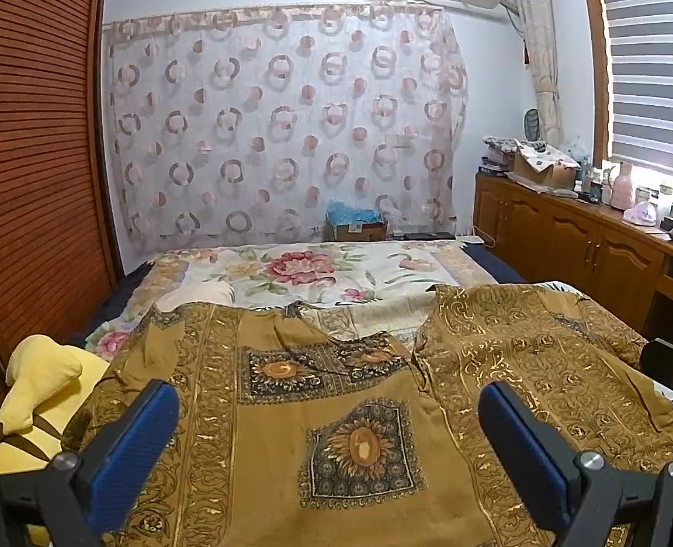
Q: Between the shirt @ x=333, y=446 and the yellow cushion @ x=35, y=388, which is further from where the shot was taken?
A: yellow cushion
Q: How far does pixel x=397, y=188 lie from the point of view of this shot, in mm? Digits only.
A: 2228
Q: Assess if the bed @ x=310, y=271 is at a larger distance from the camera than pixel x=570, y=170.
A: no
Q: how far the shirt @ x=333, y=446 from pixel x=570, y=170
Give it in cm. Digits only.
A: 199
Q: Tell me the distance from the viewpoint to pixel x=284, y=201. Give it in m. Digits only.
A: 2.16
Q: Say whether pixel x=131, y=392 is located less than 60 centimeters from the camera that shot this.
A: yes
